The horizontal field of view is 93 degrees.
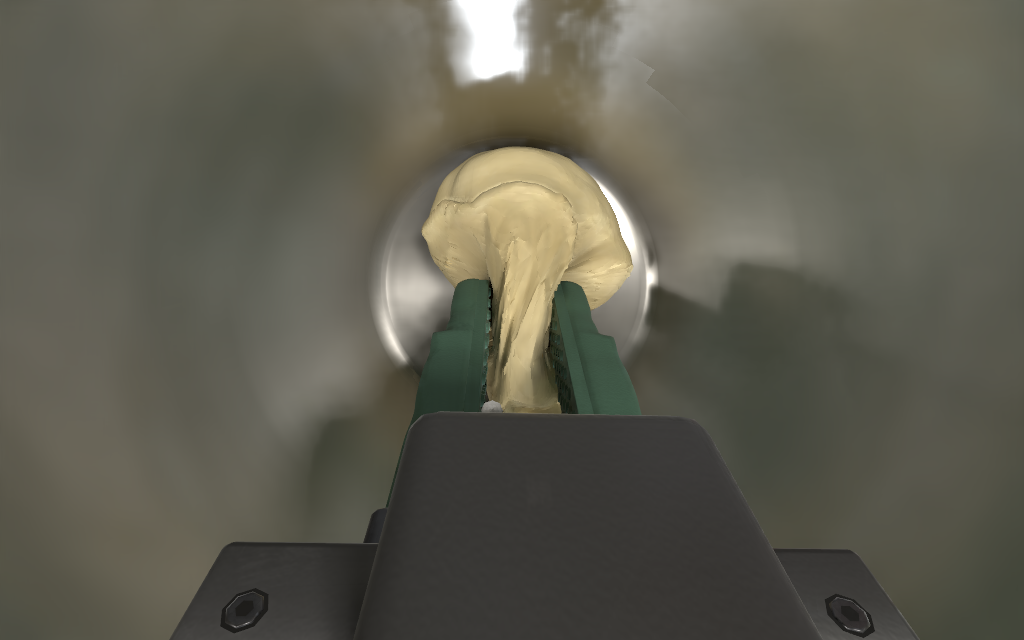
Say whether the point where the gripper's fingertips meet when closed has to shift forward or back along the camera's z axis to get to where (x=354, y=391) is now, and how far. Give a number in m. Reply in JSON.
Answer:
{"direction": "forward", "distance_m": 0.022}

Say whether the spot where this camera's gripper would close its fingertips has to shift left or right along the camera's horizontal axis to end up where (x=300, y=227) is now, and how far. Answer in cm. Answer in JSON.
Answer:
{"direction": "left", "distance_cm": 7.8}

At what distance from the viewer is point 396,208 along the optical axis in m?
0.19

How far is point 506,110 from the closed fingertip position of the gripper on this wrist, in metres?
0.07

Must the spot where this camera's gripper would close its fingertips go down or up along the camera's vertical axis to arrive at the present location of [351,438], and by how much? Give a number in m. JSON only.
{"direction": "down", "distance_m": 0.051}

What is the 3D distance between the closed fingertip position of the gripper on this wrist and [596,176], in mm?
65

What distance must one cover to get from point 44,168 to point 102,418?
6.4cm

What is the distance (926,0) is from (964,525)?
0.405 ft

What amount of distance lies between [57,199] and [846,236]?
0.706ft

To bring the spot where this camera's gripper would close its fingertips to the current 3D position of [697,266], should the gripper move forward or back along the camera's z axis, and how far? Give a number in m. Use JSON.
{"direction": "forward", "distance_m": 0.019}

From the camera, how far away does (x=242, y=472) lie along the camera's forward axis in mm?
158

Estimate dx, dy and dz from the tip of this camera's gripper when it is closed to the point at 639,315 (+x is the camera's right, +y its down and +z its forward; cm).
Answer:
(5.1, 0.4, 3.5)

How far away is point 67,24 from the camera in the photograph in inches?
4.06

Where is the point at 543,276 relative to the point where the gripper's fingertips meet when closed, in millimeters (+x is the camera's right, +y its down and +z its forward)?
(7, -7, -25)

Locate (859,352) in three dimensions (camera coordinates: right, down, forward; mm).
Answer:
(108, 10, 150)

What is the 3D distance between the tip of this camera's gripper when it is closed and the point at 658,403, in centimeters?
7.4

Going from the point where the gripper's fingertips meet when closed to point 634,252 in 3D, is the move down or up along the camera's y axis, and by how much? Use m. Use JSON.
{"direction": "up", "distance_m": 0.022}

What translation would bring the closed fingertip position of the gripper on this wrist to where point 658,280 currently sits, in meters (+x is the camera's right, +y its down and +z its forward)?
(0.058, -0.010, 0.030)

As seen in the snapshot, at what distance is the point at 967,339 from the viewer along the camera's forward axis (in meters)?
0.12

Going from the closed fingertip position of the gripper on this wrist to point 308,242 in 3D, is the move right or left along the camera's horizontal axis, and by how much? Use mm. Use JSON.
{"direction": "left", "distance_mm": 77}
